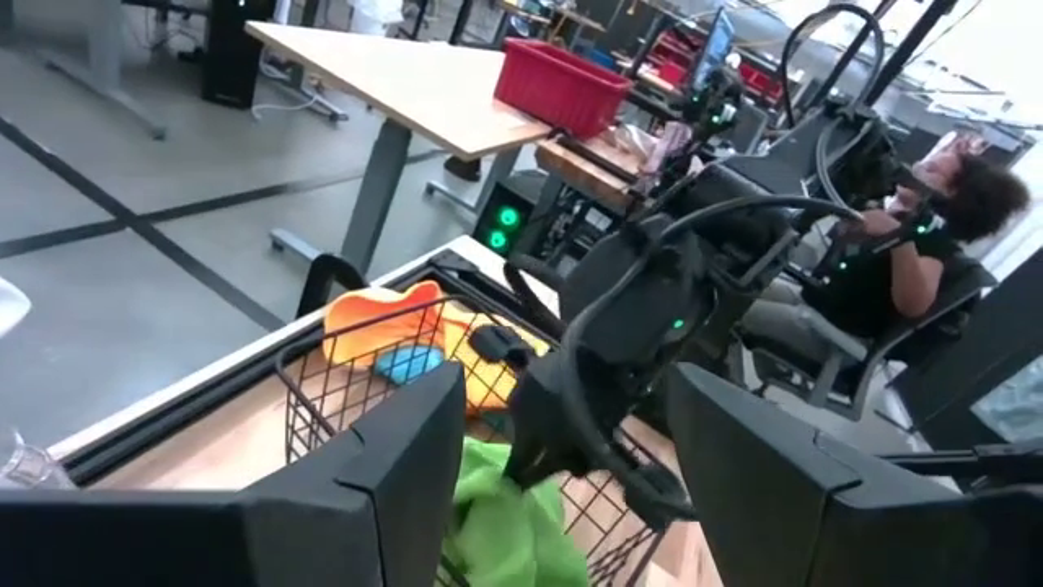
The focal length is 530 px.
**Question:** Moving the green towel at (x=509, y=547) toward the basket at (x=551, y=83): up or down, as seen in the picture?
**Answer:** up

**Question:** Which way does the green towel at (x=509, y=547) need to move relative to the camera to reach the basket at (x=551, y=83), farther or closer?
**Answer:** farther

